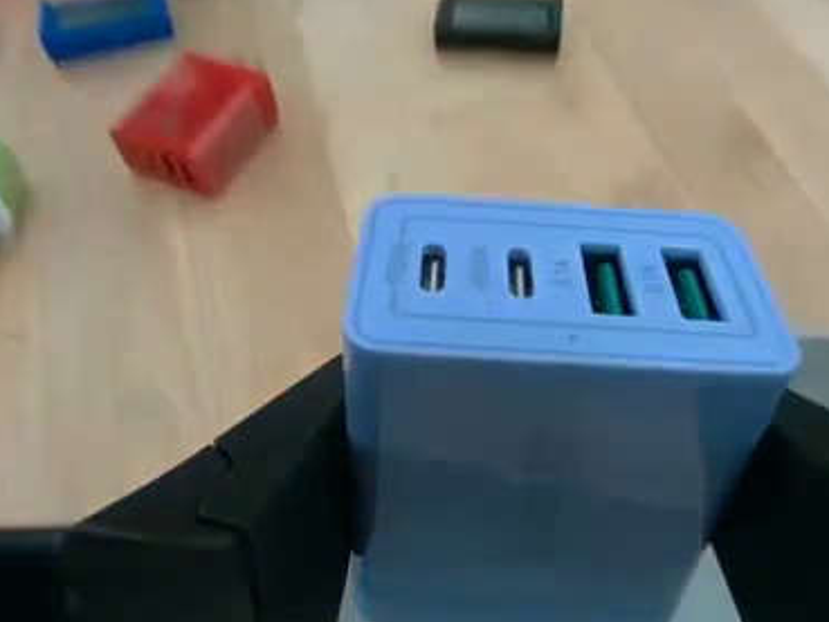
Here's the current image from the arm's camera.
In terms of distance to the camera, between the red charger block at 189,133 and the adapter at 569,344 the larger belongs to the red charger block.
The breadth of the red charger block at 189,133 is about 6.2 cm.
